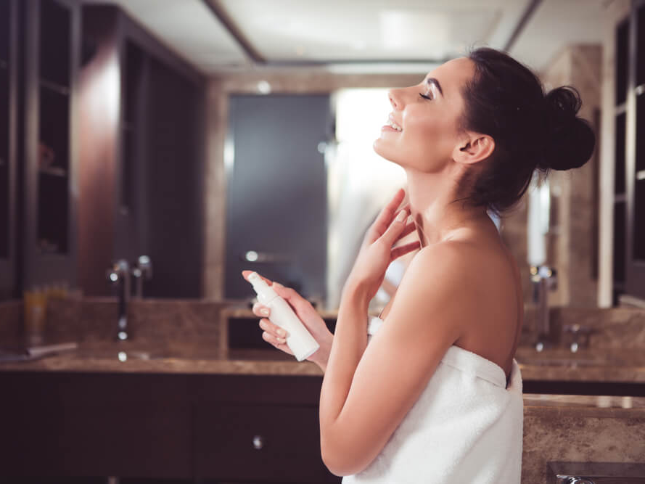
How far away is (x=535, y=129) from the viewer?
2.42 feet

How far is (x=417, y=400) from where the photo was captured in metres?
0.69

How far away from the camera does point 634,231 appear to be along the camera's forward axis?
8.79ft

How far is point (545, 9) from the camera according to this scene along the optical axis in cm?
337

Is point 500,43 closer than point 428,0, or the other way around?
point 428,0

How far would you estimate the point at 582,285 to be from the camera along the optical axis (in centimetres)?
319

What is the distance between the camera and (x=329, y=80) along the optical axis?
4715 mm

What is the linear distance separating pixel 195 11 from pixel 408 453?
322 cm

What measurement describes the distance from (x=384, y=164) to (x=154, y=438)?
295cm

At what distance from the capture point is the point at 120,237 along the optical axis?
11.7ft

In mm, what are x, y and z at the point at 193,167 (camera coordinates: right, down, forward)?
(-892, -511, 4633)

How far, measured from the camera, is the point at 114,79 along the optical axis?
345 centimetres

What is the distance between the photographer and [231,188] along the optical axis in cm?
478

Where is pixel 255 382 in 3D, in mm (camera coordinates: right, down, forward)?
(-186, 393, 1872)

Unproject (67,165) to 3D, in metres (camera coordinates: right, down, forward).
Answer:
(-1.09, -0.33, 2.87)

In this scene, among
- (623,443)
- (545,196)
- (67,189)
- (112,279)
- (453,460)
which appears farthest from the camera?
(545,196)

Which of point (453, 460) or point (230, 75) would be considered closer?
point (453, 460)

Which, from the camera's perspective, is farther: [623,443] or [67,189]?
[67,189]

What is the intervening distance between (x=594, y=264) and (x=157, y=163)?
2.65 metres

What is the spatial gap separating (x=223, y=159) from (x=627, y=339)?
3261 millimetres

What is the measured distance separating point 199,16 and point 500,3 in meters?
1.56

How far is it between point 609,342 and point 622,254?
48.6 inches

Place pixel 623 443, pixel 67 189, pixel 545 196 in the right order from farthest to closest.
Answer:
pixel 545 196 > pixel 67 189 > pixel 623 443
